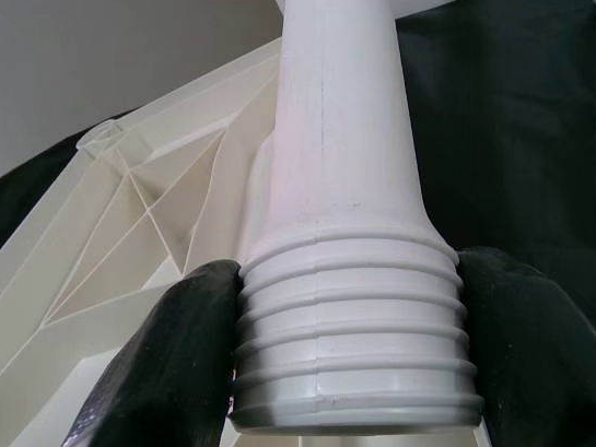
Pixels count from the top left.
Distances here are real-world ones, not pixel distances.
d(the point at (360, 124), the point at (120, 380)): 2.8 in.
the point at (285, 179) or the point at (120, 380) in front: The point at (120, 380).
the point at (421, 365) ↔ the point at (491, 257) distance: 1.1 in.
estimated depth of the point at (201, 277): 3.2 in.
